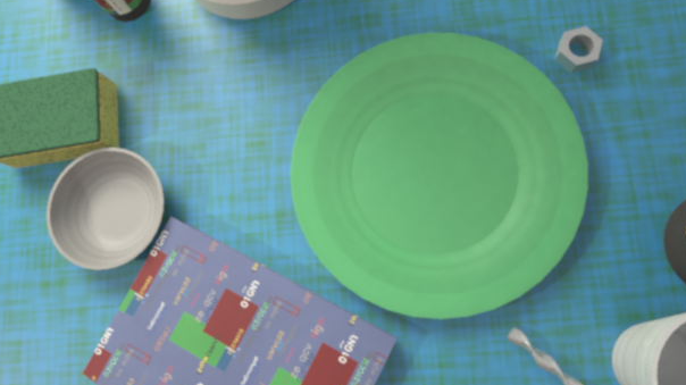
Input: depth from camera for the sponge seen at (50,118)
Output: 50.3 cm
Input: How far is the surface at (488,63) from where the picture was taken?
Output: 48.7 cm
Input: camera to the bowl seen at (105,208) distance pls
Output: 51.7 cm
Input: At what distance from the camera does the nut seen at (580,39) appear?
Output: 48.6 cm
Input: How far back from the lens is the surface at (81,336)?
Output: 50.0 cm
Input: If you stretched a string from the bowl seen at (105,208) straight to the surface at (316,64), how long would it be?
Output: 23.9 cm
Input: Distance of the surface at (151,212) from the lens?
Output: 50.8 cm
